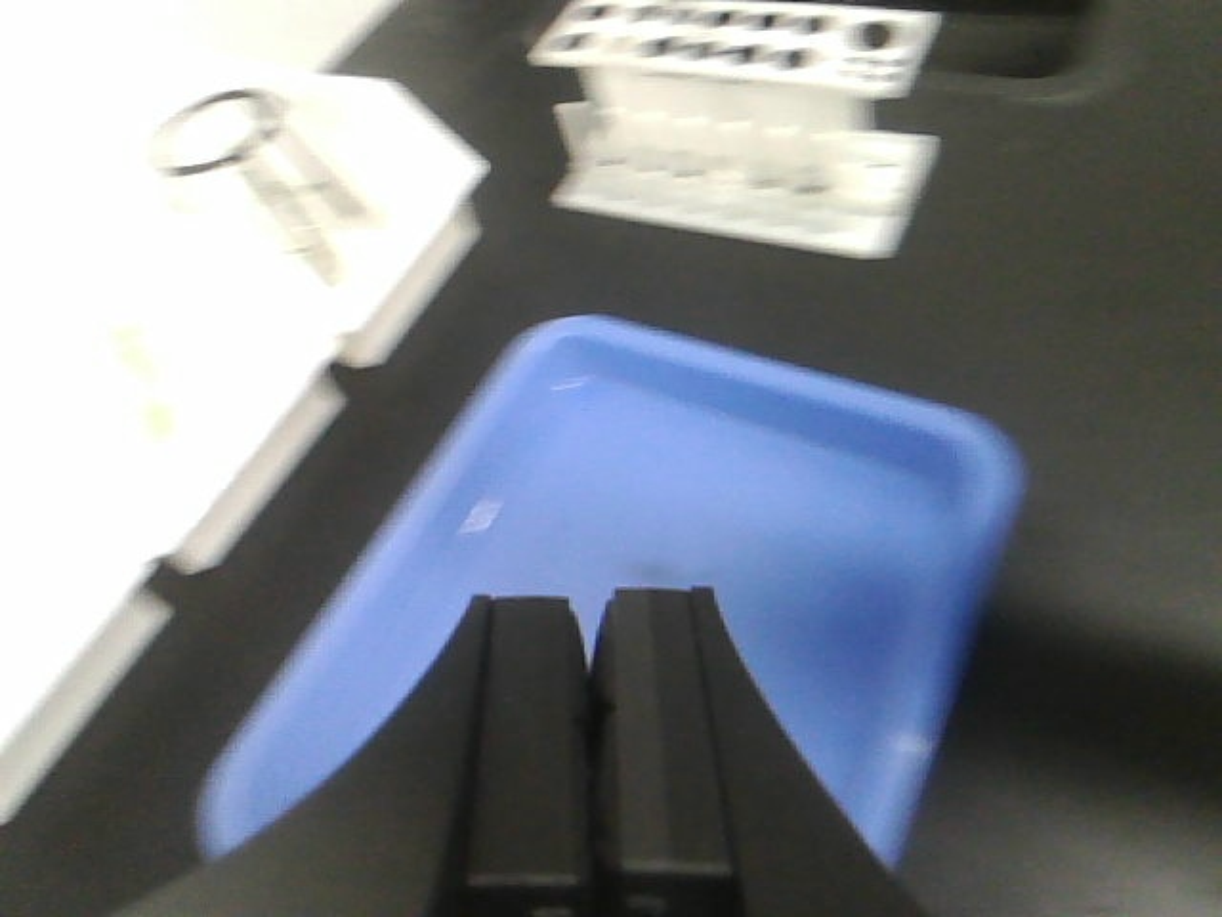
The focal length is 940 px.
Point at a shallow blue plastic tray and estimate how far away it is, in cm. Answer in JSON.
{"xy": [621, 453], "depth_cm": 50.7}
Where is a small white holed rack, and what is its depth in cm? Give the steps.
Position in the image: (722, 123)
Opposite edges: (557, 117), (919, 134)
Size in the image = sqrt((919 - 557)^2 + (134 - 117)^2) = 362 px
Actual size: about 23.3 cm
Depth = focal length * actual size / size in the image = 940 * 23.3 / 362 = 60.5 cm
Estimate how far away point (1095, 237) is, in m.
0.52
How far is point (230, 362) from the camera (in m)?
0.54
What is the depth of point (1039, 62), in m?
0.62
